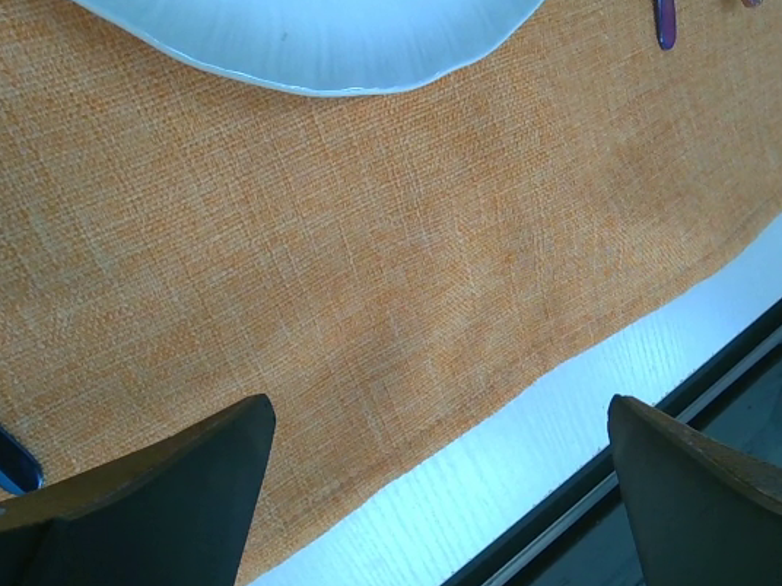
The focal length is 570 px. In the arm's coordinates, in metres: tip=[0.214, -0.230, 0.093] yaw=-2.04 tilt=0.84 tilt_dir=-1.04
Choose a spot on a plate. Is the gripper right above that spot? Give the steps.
Plate: pixel (296, 38)
Going straight down, the gripper lands at: (334, 353)
Error right in the image ≈ -0.021 m
Error up in the image ≈ 0.096 m
Image right, in the arm's axes = (cos(yaw), sin(yaw)) = (cos(-2.04), sin(-2.04)) = (-0.452, -0.892)
Image up, in the arm's axes = (-sin(yaw), cos(yaw)) = (0.892, -0.452)
Move = error right × image right + error up × image up = -0.021 × (-0.452, -0.892) + 0.096 × (0.892, -0.452) = (0.095, -0.025) m
New position = tip + move = (0.214, -0.230) + (0.095, -0.025) = (0.309, -0.255) m
Distance to move = √(0.095² + (-0.025)²) = 0.098 m
Lined up (within 0.02 m)? 0.098 ≥ 0.02, so no
